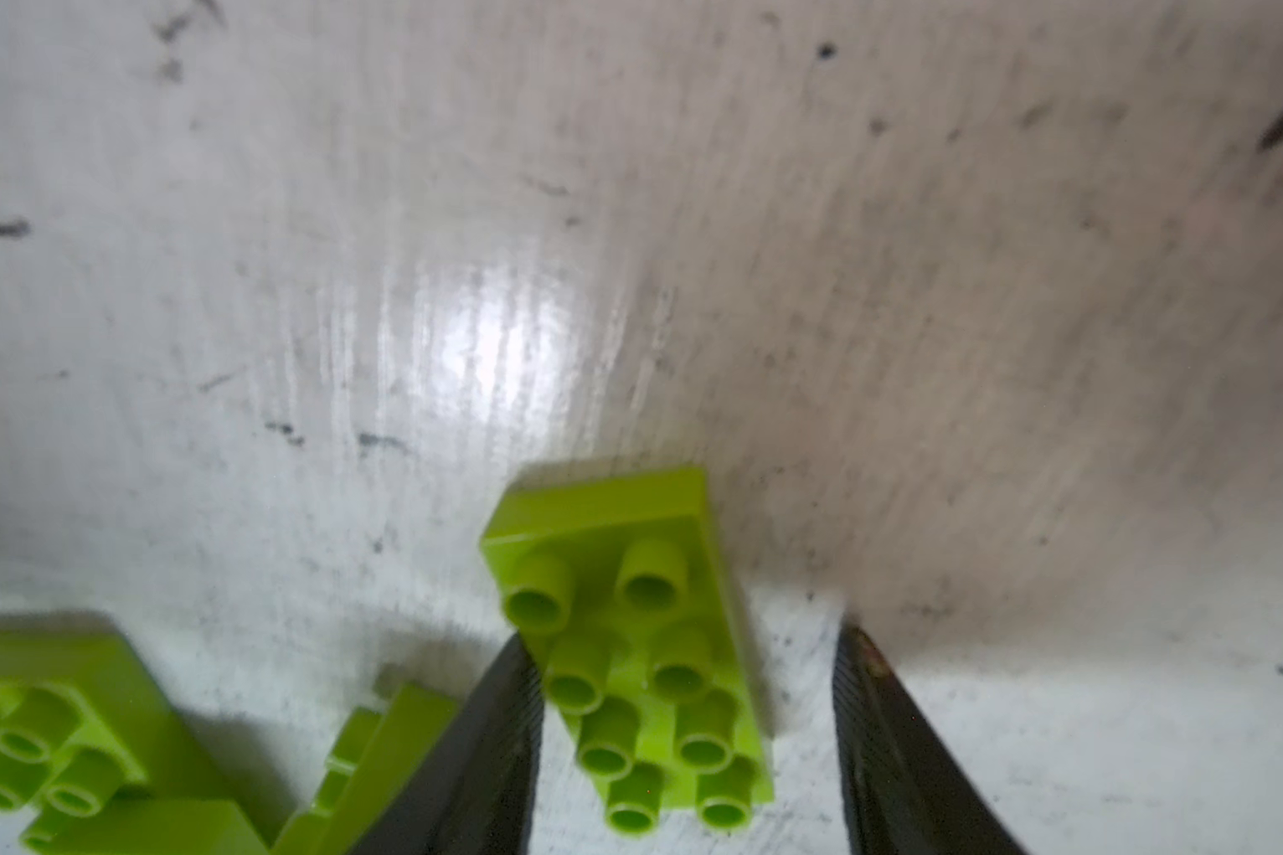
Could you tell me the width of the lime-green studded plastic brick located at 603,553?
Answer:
about 30 millimetres
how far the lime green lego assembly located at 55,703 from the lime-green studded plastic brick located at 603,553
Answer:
about 106 millimetres
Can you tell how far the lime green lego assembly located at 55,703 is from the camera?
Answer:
about 98 millimetres
